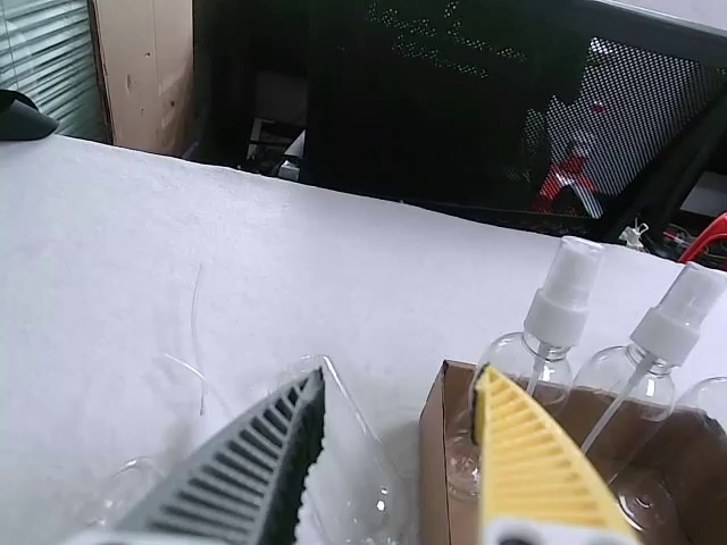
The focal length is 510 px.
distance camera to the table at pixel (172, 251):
0.47 m
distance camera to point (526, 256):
0.56 m
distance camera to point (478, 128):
0.72 m
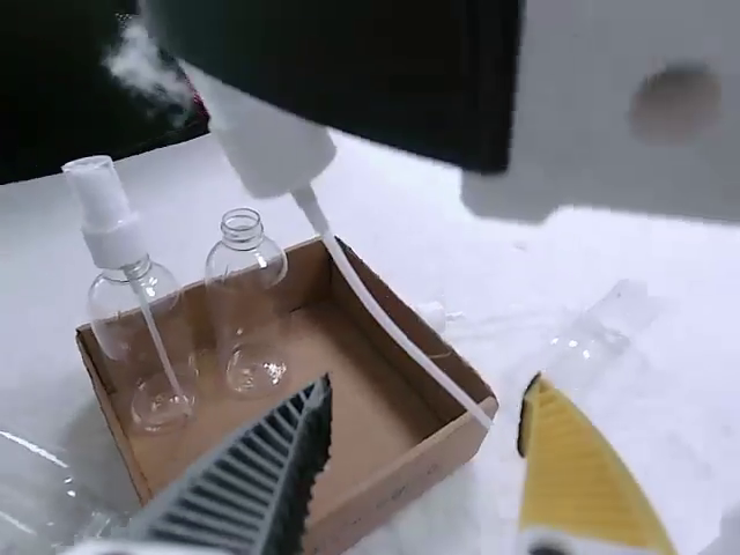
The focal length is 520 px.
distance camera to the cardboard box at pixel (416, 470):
0.29 m
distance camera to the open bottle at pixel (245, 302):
0.32 m
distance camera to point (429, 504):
0.32 m
